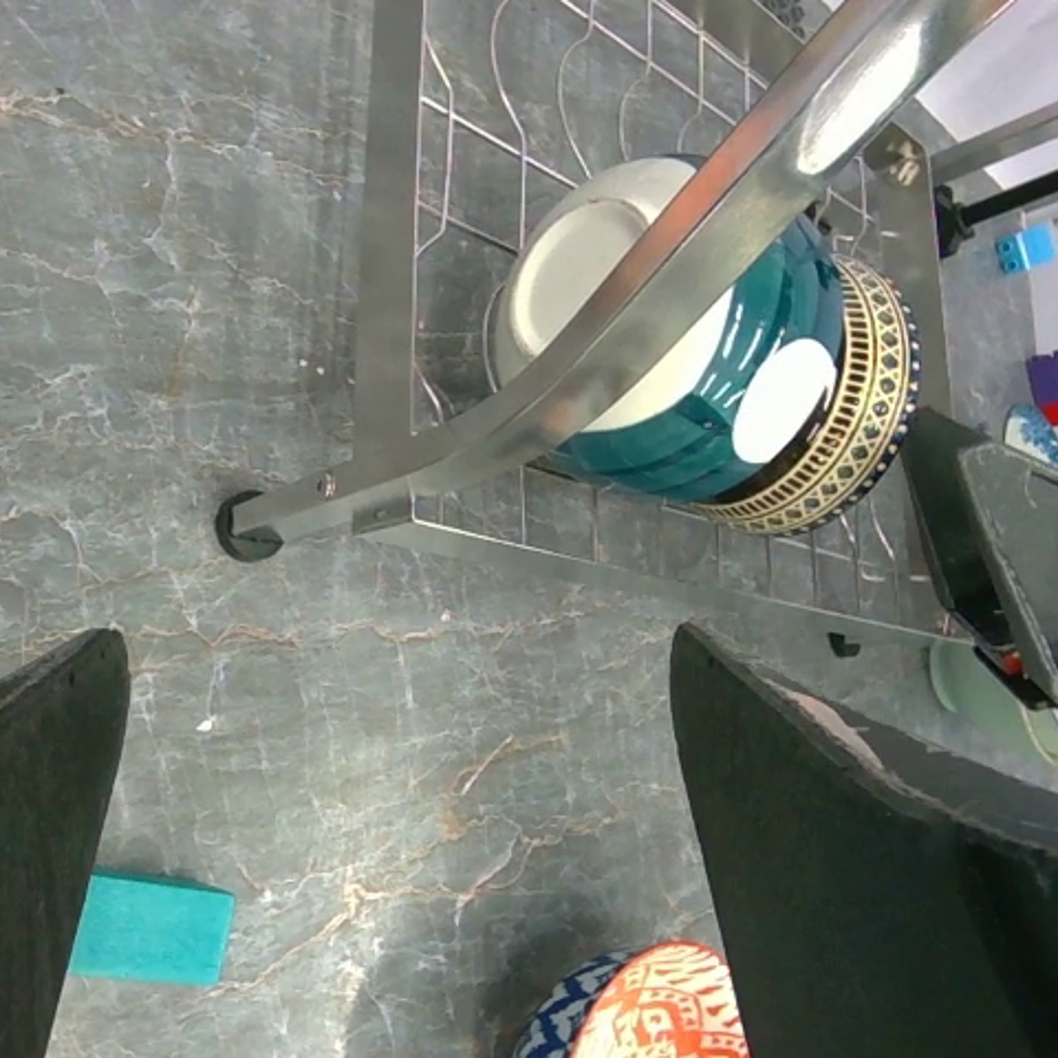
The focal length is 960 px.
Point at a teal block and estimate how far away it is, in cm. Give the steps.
Location: (155, 920)
Opposite edges: (147, 978), (158, 878)
Size in pixels = sqrt((158 - 147)^2 + (978 - 878)^2) = 101 px
Actual size ≈ 2.6 cm
Depth = focal length * actual size / size in pixels = 960 * 2.6 / 101 = 24.7 cm
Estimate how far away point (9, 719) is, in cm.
10.5
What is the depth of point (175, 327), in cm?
31.4
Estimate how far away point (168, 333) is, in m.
0.31
